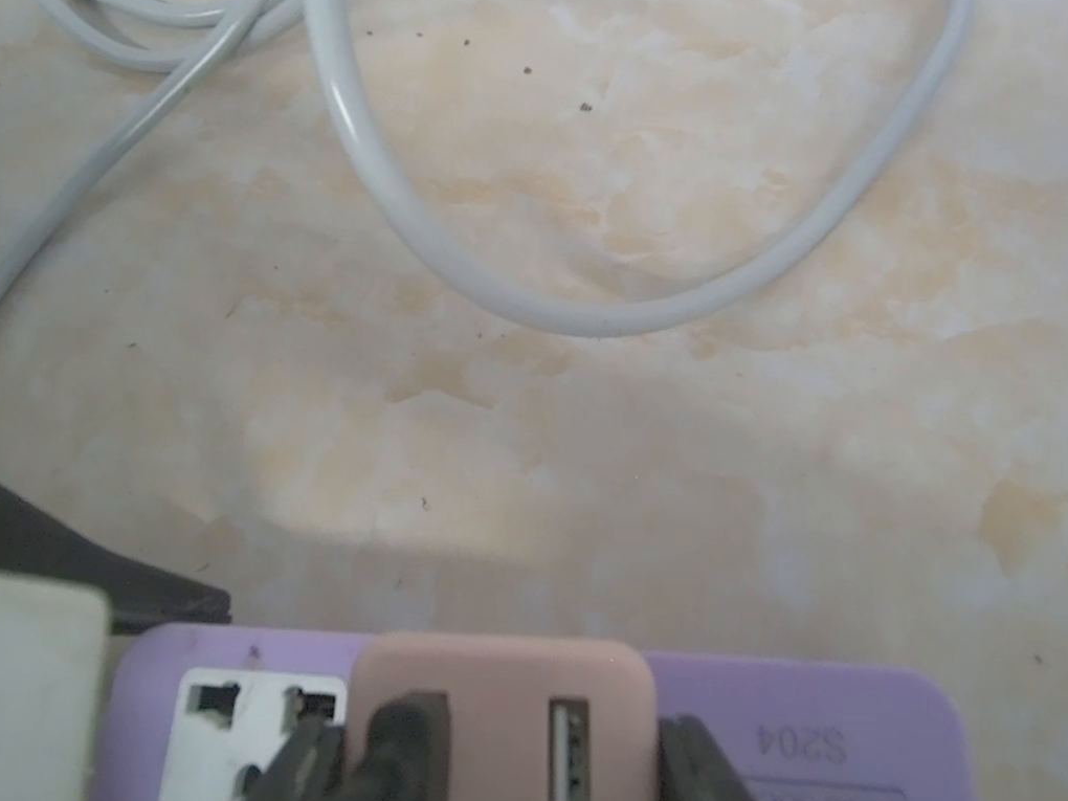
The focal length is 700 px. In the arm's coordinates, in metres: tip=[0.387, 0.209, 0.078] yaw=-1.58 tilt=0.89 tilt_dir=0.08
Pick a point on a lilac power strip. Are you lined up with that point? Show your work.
Lilac power strip: pixel (846, 746)
Going straight down, the gripper lands at: (502, 717)
Offset right in the picture ≈ 0.052 m
Offset up in the picture ≈ -0.005 m
Picture right, in the arm's axes = (cos(yaw), sin(yaw)) = (cos(-1.58), sin(-1.58)) = (-0.009, -1.000)
Picture up, in the arm's axes = (-sin(yaw), cos(yaw)) = (1.000, -0.009)
Move = offset right × picture right + offset up × picture up = 0.052 × (-0.009, -1.000) + (-0.005) × (1.000, -0.009) = (-0.005, -0.052) m
New position = tip + move = (0.387, 0.209) + (-0.005, -0.052) = (0.382, 0.157) m
Distance to move = √((-0.005)² + (-0.052)²) = 0.052 m
Lined up (within 0.02 m)? 0.052 ≥ 0.02, so no
